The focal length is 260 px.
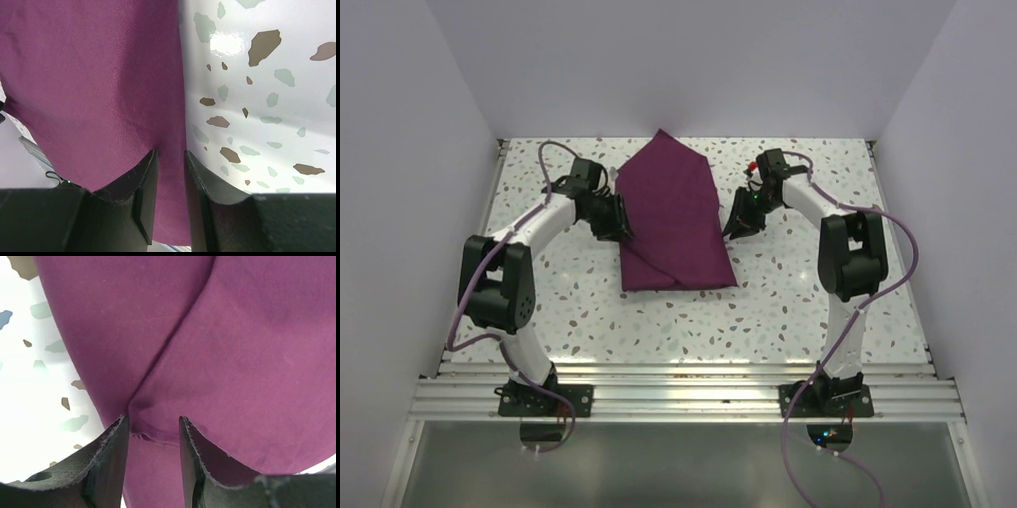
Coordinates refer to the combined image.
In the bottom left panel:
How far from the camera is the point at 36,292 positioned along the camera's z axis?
0.525 feet

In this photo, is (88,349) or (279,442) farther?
(279,442)

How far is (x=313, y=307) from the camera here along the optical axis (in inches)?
7.59

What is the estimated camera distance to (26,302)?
16.0 cm

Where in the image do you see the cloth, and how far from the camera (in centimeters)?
[252, 347], 17.9 centimeters

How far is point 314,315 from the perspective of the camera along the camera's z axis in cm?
19.4

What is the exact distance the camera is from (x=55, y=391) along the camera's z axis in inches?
7.56

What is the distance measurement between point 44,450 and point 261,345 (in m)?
0.18

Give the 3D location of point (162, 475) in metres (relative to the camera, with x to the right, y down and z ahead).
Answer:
(-0.004, 0.066, 0.188)

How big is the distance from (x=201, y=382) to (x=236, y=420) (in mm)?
53

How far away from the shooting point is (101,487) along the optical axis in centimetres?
7.7

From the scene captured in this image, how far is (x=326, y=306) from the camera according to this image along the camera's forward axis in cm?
19.8

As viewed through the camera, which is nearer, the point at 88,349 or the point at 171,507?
the point at 88,349

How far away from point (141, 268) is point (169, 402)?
3.17 inches

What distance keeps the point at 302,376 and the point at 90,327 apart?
17.3cm

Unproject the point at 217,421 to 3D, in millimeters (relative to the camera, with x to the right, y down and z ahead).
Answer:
(36, 29, 194)

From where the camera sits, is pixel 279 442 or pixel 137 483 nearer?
pixel 137 483

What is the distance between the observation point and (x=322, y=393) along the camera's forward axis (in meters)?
0.23
